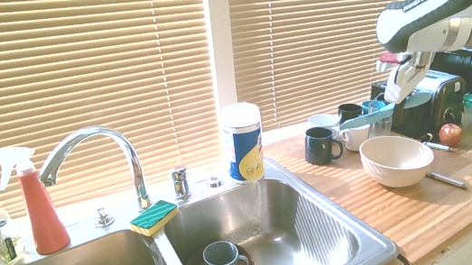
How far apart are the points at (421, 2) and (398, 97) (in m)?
0.249
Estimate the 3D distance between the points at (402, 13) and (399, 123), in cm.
34.2
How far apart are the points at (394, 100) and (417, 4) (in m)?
0.247
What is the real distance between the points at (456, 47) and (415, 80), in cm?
16.2
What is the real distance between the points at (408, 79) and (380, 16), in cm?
18.5
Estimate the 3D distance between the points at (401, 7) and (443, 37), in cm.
10.6
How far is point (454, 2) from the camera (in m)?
0.516
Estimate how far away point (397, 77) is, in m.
0.770
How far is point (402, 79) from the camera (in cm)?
76.6
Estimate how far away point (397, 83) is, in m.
0.773
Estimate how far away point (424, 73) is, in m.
0.885
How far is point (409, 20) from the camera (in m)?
0.614
